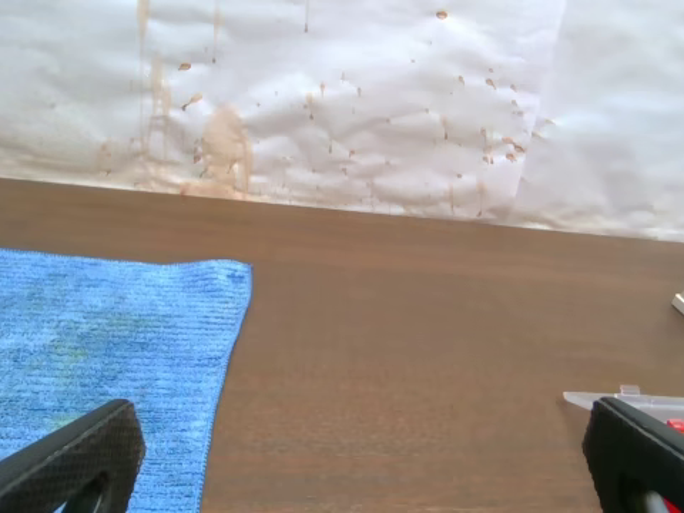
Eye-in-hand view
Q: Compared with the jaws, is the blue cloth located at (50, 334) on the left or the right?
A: Left, judging by the image.
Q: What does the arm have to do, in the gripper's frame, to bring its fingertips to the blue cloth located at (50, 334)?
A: Go 24.2 cm left, 13.3 cm down and 19.9 cm forward.
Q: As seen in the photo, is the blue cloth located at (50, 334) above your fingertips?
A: Yes.
